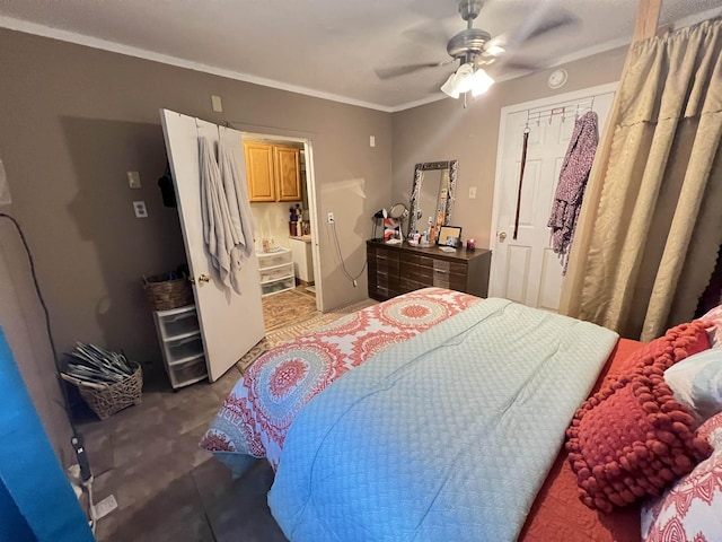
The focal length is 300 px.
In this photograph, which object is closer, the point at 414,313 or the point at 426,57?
the point at 414,313

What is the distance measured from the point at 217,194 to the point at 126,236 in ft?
2.41

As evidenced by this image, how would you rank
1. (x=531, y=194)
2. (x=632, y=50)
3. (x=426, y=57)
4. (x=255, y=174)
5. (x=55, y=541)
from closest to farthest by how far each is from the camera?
(x=55, y=541) < (x=632, y=50) < (x=426, y=57) < (x=531, y=194) < (x=255, y=174)

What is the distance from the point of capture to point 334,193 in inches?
130

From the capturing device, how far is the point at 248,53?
2.08 meters

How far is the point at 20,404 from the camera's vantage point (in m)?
0.71

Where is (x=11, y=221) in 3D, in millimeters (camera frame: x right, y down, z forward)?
(-1876, -264, 1588)

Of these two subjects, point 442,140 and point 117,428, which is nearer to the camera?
point 117,428

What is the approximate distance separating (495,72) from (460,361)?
2590mm

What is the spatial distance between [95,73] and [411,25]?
1987mm

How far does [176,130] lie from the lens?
1.81 metres

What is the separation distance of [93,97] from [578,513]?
9.88ft

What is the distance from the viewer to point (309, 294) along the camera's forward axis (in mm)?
4082

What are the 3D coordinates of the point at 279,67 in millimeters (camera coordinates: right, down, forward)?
(-641, -1596, 2316)

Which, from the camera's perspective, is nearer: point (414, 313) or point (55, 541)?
point (55, 541)

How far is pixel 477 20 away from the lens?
174cm

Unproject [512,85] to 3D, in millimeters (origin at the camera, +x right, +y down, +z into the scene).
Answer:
(1339, -1637, 2607)

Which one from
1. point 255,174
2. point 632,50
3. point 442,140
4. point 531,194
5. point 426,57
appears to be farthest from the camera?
point 255,174

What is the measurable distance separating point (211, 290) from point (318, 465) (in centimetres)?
166

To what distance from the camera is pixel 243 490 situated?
56.4 inches

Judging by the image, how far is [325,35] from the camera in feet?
6.08

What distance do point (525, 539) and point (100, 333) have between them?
265 centimetres

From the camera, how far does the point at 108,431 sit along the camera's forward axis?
5.90 feet
